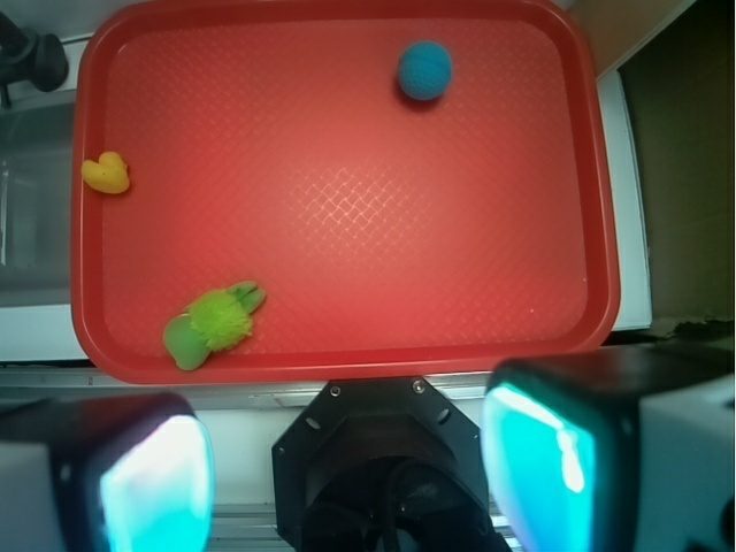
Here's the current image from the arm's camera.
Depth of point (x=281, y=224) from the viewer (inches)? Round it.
11 inches
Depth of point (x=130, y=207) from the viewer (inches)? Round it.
11 inches
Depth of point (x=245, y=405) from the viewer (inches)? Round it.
11 inches
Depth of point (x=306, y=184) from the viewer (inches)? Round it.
11 inches
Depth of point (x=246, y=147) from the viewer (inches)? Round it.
11 inches
